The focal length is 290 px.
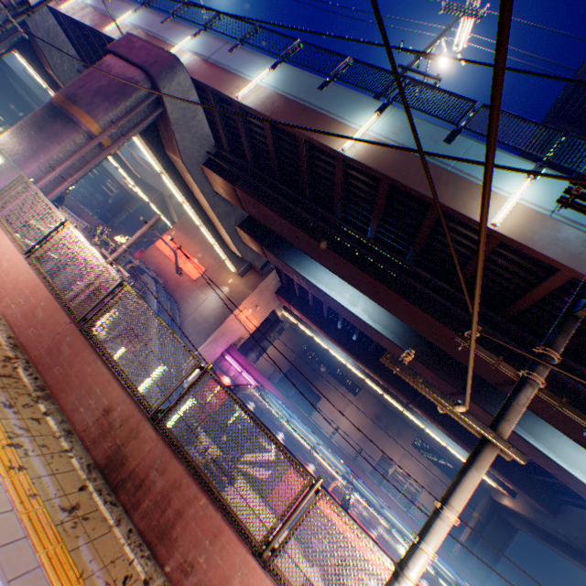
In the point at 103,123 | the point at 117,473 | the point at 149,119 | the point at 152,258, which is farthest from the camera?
the point at 152,258

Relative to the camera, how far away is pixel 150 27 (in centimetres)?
1444

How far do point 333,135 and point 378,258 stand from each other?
8292 millimetres

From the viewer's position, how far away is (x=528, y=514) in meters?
22.5

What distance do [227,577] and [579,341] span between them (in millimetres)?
10332

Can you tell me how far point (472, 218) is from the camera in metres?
7.89

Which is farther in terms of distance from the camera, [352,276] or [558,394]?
[352,276]

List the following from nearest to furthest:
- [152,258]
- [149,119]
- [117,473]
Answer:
[117,473], [149,119], [152,258]

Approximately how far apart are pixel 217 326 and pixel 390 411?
3124 cm

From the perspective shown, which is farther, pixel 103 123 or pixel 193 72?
pixel 193 72

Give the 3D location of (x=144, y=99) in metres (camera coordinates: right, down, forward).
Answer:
(-6.04, -7.86, 11.90)

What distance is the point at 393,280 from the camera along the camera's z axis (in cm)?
1119

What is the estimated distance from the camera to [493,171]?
8.30m

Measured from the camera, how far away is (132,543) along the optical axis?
400 cm

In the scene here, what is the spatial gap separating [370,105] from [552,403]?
33.1 ft

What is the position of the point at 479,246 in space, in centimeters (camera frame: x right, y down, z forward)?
(108, -27, 171)

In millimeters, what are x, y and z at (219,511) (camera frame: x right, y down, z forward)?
(-1055, 3127, 4195)

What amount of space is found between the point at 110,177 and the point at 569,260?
57.8 metres

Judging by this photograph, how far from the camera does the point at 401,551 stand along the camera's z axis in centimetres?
2138

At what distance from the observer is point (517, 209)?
25.6 feet

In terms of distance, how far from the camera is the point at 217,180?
15422mm

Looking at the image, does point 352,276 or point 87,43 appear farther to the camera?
point 87,43

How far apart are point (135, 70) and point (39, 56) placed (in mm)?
14116
